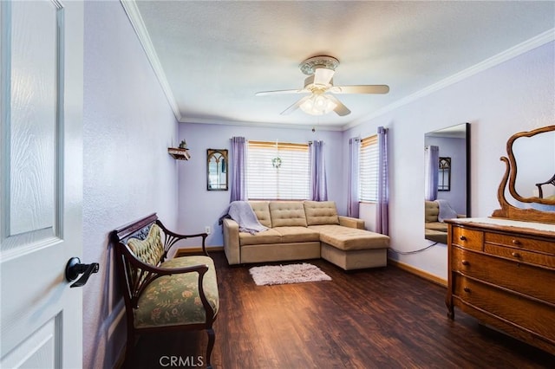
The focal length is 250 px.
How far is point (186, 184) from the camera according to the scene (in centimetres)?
467

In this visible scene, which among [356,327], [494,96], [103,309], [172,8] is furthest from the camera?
[494,96]

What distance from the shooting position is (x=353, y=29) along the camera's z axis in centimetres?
203

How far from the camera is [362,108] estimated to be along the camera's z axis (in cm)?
413

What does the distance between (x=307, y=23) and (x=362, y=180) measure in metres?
3.32

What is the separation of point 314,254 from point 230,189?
196 cm

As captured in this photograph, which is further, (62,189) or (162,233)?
(162,233)

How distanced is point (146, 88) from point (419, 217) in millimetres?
3578

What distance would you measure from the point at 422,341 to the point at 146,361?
202 cm

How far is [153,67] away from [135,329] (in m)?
2.33

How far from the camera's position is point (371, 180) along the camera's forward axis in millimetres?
4516

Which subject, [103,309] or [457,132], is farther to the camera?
[457,132]

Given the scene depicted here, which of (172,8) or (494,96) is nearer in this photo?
(172,8)

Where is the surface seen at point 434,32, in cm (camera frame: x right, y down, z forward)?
(129, -125, 209)

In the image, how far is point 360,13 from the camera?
186 centimetres

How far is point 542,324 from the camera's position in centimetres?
165

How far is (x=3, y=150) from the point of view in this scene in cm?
54

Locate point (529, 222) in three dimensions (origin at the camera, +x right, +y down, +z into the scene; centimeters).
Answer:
(210, 32, 212)

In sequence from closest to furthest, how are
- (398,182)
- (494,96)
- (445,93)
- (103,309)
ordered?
(103,309) → (494,96) → (445,93) → (398,182)

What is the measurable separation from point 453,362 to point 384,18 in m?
2.49

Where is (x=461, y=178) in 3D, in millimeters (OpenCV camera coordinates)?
(2075, -73, 2859)

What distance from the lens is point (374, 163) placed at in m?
4.44

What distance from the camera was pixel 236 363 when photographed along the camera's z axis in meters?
1.71
